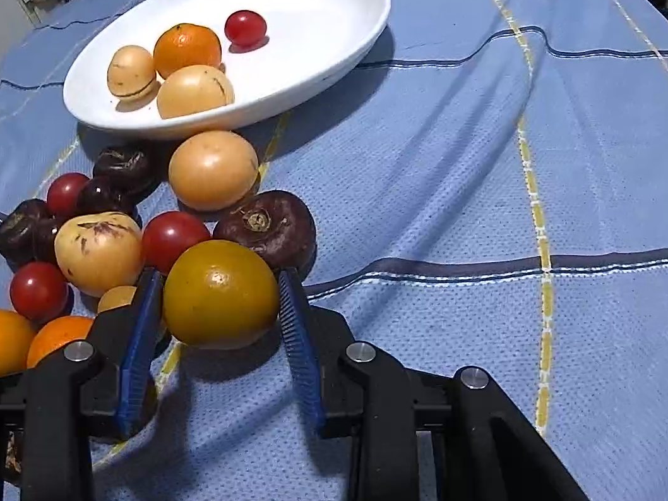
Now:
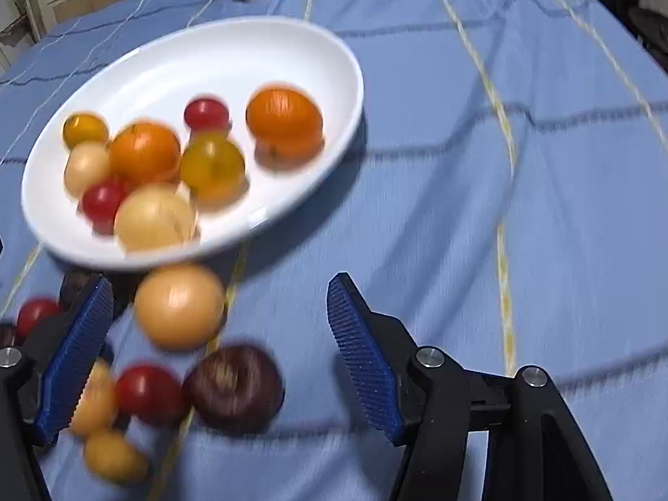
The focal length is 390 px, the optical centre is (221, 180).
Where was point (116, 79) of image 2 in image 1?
[159, 7]
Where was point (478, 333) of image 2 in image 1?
[506, 202]
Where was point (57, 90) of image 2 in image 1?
[97, 28]
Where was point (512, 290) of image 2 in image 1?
[536, 171]
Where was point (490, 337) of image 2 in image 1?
[517, 206]
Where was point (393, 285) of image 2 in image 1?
[421, 158]
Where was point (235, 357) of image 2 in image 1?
[269, 203]
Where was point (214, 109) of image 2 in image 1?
[253, 21]
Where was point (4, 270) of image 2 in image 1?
[37, 165]
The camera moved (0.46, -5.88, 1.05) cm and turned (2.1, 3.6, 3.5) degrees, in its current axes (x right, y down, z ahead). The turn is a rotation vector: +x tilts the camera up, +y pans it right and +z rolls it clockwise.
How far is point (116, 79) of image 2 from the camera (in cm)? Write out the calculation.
In image 1: (159, 7)
Lens distortion: too large to triangulate
Depth by eye ≈ 34.9 cm
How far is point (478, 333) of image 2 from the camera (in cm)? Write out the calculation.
In image 1: (506, 202)
Lens distortion: too large to triangulate
Depth by eye ≈ 13.3 cm
